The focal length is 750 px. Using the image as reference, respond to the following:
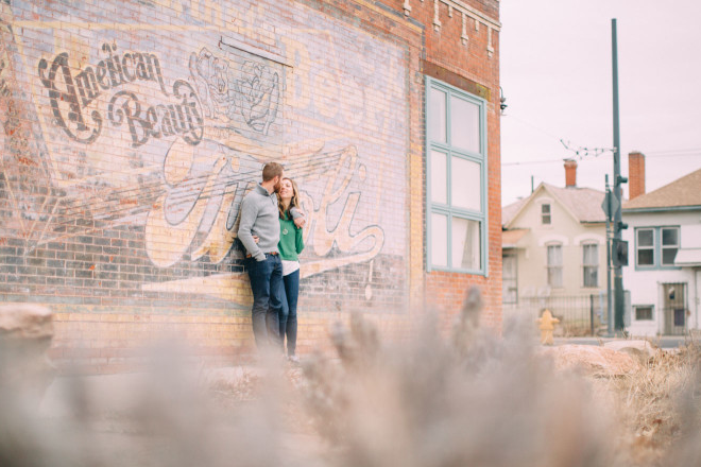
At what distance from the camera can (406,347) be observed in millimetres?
1466

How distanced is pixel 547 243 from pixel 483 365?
41.8 meters

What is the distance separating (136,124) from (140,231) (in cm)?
100

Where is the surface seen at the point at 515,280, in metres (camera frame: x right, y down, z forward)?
(9.25, 2.66, 42.43)

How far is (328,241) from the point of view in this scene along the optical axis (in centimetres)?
914

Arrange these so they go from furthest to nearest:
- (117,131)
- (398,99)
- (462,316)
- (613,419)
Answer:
(398,99) > (117,131) > (462,316) > (613,419)

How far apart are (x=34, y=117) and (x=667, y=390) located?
523 centimetres

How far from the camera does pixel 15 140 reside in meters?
6.05

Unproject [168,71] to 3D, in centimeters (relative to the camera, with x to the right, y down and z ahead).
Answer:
(-178, -159, 735)

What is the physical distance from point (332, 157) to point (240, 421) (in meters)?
8.29

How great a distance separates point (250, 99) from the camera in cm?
824

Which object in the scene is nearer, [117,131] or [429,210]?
[117,131]

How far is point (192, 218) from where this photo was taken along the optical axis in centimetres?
747

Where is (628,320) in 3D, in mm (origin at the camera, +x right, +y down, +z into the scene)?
(11980, 3743, 32802)

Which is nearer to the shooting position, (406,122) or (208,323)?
(208,323)

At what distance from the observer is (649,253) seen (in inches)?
1381

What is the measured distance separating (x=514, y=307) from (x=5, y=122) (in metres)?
5.12

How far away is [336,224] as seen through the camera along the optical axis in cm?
927

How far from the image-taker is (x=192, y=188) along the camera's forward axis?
24.5ft

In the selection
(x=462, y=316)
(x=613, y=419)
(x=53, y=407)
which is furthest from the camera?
(x=462, y=316)

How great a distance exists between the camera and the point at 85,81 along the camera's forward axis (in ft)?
21.7

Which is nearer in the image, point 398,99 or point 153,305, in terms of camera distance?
point 153,305

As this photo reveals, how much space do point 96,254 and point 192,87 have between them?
2058 millimetres
